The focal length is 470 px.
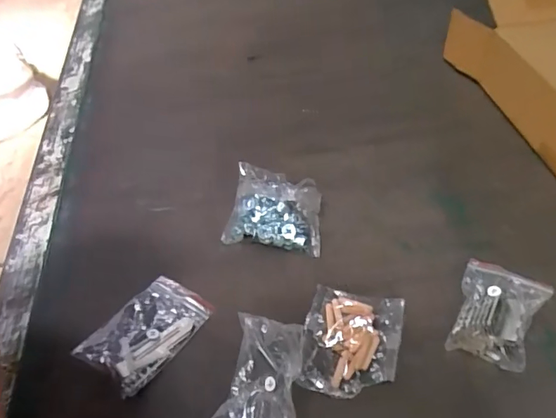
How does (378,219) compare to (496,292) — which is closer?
(496,292)

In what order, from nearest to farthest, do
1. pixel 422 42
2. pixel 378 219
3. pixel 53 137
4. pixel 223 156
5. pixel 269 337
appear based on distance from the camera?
1. pixel 269 337
2. pixel 378 219
3. pixel 223 156
4. pixel 53 137
5. pixel 422 42

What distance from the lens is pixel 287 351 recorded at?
0.370 metres

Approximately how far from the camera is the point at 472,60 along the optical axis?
0.596m

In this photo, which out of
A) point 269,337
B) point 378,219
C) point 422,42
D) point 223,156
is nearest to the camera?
point 269,337

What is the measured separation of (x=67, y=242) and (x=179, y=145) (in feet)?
0.580

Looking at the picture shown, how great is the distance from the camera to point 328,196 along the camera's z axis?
515mm

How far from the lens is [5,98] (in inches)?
71.83

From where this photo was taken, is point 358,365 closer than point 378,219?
Yes

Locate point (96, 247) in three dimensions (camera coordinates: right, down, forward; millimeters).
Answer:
(-189, 40, 494)

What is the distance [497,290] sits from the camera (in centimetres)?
38.9

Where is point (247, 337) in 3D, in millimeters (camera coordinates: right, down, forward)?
(-25, 102, 377)

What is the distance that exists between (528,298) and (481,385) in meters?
0.091

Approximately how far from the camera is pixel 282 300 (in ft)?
1.393

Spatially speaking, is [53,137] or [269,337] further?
[53,137]

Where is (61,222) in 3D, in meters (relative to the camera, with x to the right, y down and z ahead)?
(-0.234, 0.015, 0.511)

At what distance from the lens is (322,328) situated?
0.400 metres

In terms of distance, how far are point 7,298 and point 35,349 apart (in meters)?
0.071

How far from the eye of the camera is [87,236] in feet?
1.649

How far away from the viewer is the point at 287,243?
0.463 meters

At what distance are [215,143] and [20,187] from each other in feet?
4.749

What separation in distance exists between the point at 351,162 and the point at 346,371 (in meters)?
0.248

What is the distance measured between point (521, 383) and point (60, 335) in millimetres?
387
